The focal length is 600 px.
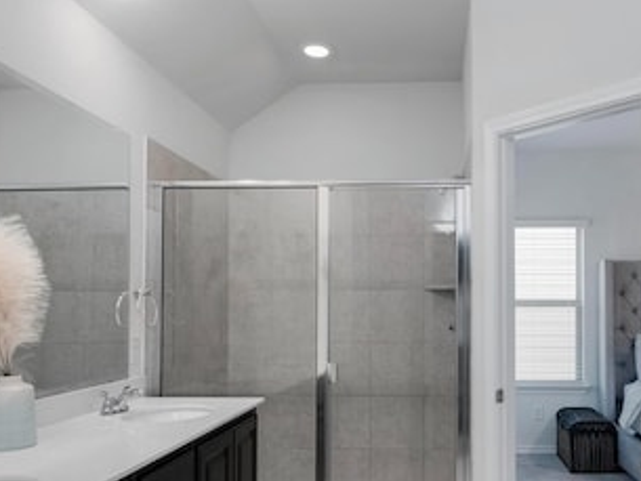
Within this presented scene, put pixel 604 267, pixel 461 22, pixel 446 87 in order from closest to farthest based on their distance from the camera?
pixel 461 22, pixel 446 87, pixel 604 267

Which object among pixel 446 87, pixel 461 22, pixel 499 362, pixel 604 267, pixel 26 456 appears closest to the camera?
pixel 26 456

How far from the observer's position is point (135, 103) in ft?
9.36

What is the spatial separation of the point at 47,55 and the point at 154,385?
1501 mm

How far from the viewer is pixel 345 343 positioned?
10.8 ft

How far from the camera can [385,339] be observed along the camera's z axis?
3.29 meters

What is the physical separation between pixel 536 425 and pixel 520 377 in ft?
1.41

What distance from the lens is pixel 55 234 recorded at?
2292 millimetres

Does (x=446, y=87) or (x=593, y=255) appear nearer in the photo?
(x=446, y=87)

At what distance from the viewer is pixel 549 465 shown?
437 cm

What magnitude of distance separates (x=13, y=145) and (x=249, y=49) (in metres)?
1.52

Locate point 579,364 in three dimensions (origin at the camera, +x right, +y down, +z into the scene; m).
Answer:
(2.24, 1.07, 4.79)

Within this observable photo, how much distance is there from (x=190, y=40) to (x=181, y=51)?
7cm

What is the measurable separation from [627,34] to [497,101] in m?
0.61

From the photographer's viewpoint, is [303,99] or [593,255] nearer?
[303,99]

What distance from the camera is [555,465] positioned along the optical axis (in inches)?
172

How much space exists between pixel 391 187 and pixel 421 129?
867 millimetres

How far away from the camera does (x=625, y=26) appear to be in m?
2.10

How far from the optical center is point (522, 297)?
497 centimetres

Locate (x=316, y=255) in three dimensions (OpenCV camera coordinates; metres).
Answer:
(0.00, 0.09, 3.32)

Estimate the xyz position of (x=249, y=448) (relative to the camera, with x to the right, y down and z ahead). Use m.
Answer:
(-0.28, 0.86, 2.48)

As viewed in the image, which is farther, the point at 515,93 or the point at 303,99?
the point at 303,99

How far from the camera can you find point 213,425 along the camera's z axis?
211 centimetres
